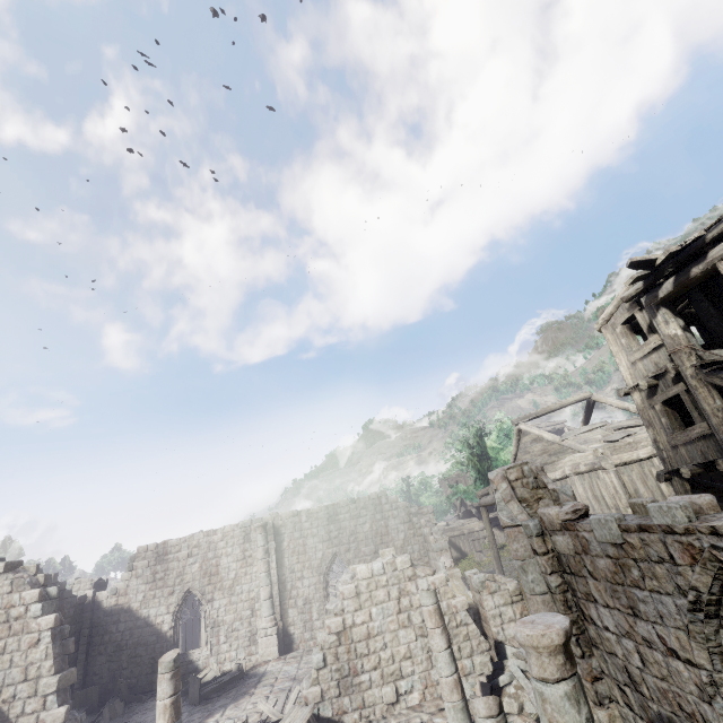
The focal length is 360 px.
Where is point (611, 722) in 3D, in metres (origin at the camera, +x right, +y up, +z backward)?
(4.52, -6.52, -6.53)

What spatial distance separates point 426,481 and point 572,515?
154ft

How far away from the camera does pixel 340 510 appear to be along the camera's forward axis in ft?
72.9

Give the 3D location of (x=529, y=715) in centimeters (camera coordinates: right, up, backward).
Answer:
(423, -894, -912)

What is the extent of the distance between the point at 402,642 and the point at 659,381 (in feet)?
38.6

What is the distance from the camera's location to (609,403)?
19844mm

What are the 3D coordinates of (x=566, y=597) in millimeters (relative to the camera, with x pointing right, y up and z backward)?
(4185, -4808, -7379)

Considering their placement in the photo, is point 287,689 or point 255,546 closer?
point 287,689

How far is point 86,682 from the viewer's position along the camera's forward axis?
1841 cm

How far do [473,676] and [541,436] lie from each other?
11.1 meters

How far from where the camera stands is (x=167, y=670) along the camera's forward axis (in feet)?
29.7

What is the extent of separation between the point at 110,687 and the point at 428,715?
17.9 meters

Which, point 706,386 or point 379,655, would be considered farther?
point 379,655

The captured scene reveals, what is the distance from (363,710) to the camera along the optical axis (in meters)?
11.0

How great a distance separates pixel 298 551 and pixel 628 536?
19417mm

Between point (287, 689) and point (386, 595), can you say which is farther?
point (287, 689)

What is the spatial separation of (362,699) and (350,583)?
122 inches

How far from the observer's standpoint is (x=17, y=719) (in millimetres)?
10672

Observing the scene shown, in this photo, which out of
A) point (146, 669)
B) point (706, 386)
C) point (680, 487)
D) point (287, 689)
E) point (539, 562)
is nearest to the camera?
point (539, 562)

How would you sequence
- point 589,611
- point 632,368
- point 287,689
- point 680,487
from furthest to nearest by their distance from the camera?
1. point 287,689
2. point 632,368
3. point 680,487
4. point 589,611

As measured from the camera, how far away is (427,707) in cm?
1080

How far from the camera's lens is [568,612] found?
7262mm

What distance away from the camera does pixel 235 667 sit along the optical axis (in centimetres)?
1717
